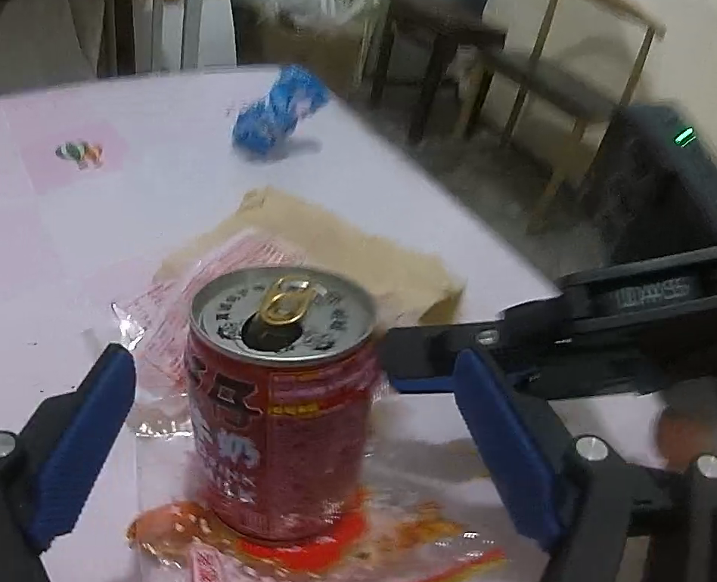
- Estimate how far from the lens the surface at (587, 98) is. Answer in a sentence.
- From the lens, the surface at (587, 98) is about 108.7 centimetres away.
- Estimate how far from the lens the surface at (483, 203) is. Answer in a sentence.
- From the lens, the surface at (483, 203) is about 135.6 centimetres away.
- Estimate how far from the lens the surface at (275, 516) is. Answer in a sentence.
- From the lens, the surface at (275, 516) is about 14.3 centimetres away.
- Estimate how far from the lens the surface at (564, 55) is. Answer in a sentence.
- From the lens, the surface at (564, 55) is about 142.3 centimetres away.
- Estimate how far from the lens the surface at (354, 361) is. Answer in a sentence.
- From the lens, the surface at (354, 361) is about 13.3 centimetres away.
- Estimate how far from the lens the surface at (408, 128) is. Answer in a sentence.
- From the lens, the surface at (408, 128) is about 160.0 centimetres away.
